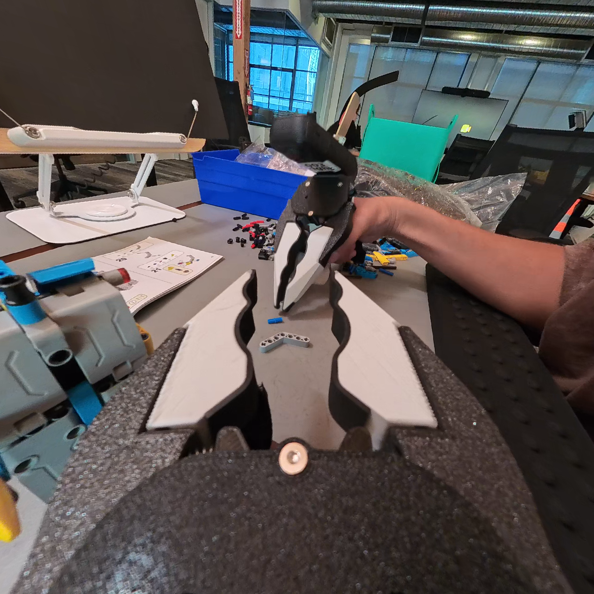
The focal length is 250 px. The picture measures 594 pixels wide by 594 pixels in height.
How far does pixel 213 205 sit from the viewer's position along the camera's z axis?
58.4 cm

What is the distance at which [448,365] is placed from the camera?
0.774 feet

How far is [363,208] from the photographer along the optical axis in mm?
304

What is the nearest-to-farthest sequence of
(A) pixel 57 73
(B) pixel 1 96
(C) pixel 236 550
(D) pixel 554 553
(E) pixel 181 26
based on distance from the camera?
(C) pixel 236 550 < (D) pixel 554 553 < (B) pixel 1 96 < (A) pixel 57 73 < (E) pixel 181 26

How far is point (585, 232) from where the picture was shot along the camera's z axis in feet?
10.038

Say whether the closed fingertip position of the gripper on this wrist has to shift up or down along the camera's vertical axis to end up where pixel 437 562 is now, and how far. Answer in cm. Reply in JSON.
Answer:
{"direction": "down", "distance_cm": 5.6}

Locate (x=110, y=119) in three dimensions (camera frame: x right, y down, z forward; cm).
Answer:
(-25.0, -23.8, 33.5)

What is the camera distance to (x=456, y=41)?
4765 millimetres

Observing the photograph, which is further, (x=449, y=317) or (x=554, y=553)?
(x=449, y=317)

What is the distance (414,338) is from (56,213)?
1.844ft

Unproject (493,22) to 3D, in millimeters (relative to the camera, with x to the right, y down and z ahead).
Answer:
(3127, -4378, 3970)

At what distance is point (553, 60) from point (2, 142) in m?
8.190

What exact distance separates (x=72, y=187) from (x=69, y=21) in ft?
7.983

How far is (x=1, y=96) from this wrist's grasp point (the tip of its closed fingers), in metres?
0.373

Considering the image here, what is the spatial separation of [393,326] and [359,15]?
691.8 cm

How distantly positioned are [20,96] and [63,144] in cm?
4.9

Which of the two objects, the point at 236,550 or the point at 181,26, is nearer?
the point at 236,550

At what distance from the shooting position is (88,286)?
0.109 m

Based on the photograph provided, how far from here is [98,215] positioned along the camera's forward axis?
424 millimetres

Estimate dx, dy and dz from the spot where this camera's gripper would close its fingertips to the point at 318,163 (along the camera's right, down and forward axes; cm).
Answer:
(2.2, -12.2, 10.3)

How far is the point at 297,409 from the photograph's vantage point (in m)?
0.195

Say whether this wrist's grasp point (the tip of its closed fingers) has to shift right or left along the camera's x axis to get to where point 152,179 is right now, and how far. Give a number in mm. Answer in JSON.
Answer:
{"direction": "left", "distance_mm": 1203}

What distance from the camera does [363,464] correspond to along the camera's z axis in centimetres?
5.1

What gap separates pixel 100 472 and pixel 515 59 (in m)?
8.199

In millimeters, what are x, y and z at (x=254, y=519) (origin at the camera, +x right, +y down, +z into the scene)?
(-7, 39, 43)

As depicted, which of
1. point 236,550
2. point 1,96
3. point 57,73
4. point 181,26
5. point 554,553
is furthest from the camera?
point 181,26

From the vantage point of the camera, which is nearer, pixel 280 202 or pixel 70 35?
pixel 70 35
